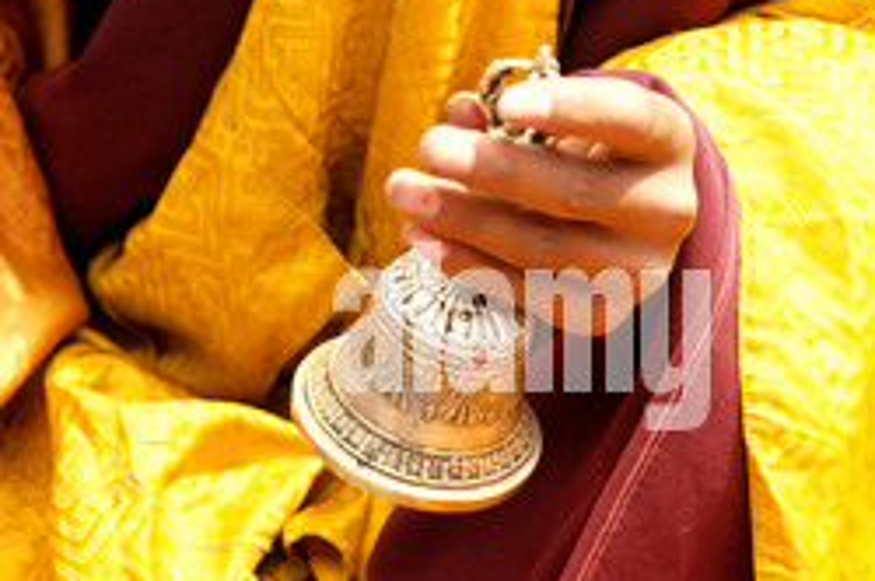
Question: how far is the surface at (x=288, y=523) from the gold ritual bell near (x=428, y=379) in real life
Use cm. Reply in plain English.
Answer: The gold ritual bell near (x=428, y=379) and the surface at (x=288, y=523) sit about 29.2 centimetres from each other.

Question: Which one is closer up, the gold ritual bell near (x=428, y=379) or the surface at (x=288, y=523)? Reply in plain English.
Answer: Of the gold ritual bell near (x=428, y=379) and the surface at (x=288, y=523), the lower depth value goes to the gold ritual bell near (x=428, y=379).

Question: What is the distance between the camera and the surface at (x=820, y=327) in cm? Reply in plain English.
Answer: In camera coordinates, the surface at (x=820, y=327) has a depth of 90.9 centimetres.

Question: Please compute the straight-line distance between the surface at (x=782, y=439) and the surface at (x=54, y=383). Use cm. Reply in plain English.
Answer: Straight-line distance, the surface at (x=782, y=439) to the surface at (x=54, y=383): 39.7 centimetres.

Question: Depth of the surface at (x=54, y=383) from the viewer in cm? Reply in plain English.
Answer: The distance between the camera and the surface at (x=54, y=383) comes out to 110.9 centimetres.

